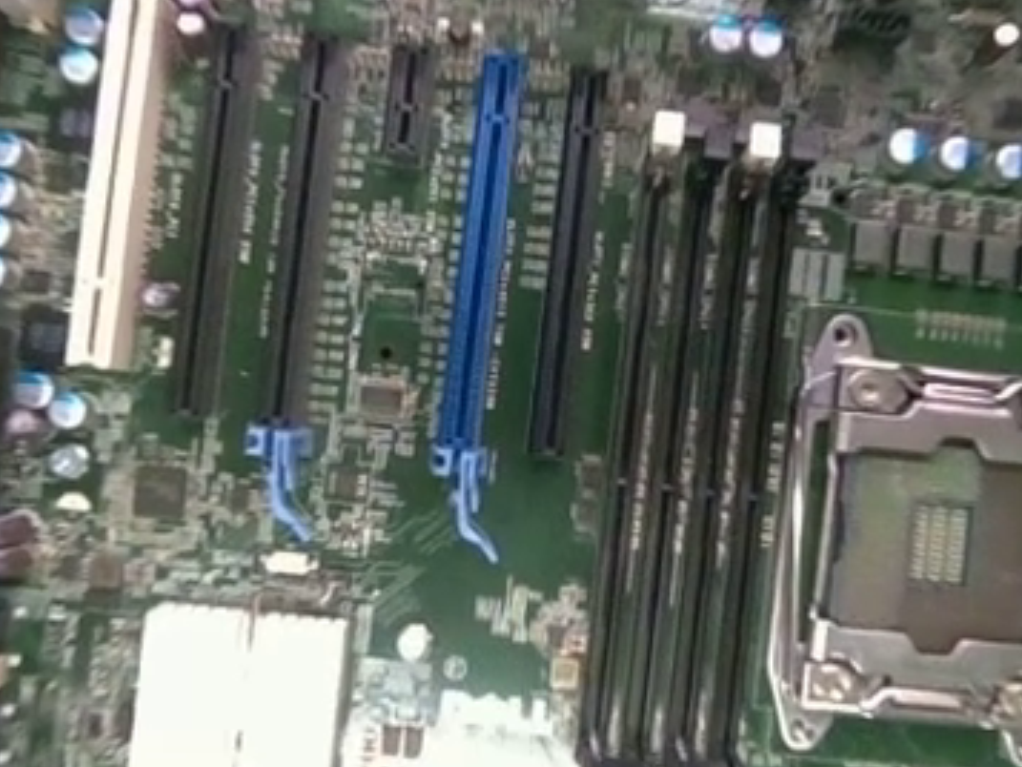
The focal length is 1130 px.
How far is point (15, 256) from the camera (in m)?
0.25
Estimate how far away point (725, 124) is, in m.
0.27
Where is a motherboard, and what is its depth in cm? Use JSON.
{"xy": [722, 336], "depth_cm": 26.4}
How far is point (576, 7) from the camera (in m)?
0.27
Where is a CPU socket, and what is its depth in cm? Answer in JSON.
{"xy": [937, 533], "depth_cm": 26.8}
